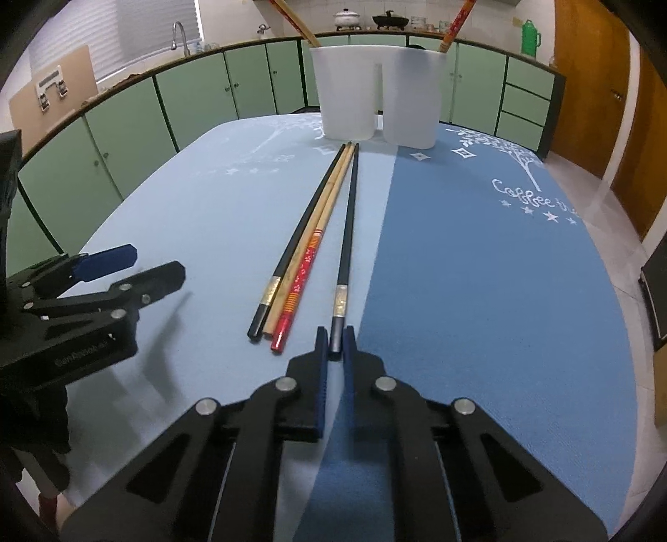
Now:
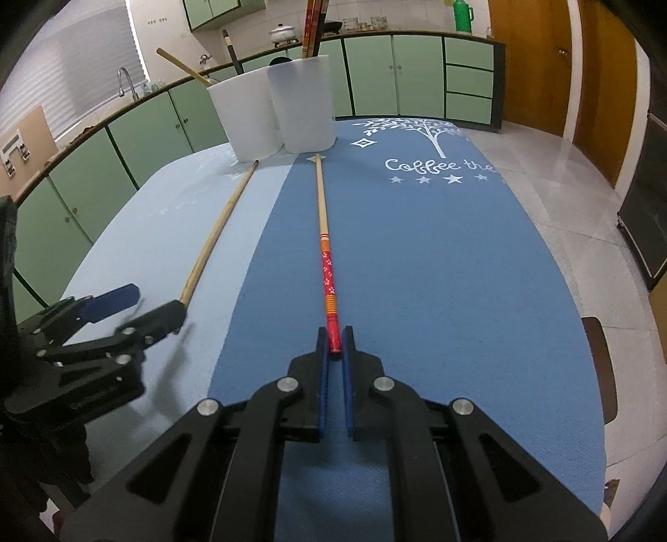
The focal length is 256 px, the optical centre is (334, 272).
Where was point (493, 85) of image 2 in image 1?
[547, 114]
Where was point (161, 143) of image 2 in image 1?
[208, 103]
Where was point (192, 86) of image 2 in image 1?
[250, 52]
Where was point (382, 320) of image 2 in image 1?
[515, 349]
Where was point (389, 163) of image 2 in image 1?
[495, 183]
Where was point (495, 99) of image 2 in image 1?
[546, 128]
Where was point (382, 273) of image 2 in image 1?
[512, 301]
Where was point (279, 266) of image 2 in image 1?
[411, 272]
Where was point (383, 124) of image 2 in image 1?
[476, 138]
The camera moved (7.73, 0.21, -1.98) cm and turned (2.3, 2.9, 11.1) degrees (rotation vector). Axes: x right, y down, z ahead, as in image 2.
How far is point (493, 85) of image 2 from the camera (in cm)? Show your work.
Match in image 1: (547, 114)
Lens distortion: too large to triangulate
Depth ≈ 120.2 cm
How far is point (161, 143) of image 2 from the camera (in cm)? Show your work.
Match in image 1: (208, 103)
Lens distortion: too large to triangulate
Depth ≈ 117.1 cm
